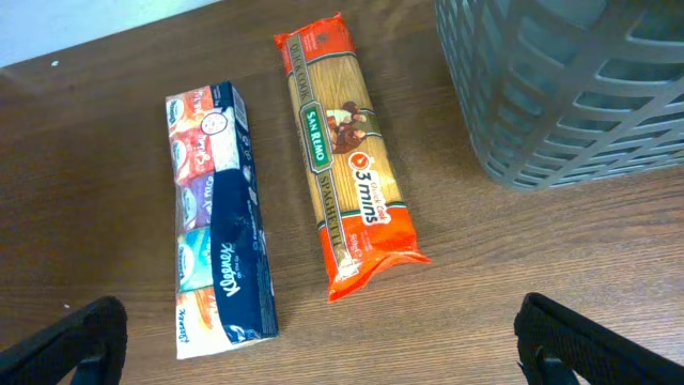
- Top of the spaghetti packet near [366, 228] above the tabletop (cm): 4.0
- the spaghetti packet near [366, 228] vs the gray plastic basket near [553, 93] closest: gray plastic basket
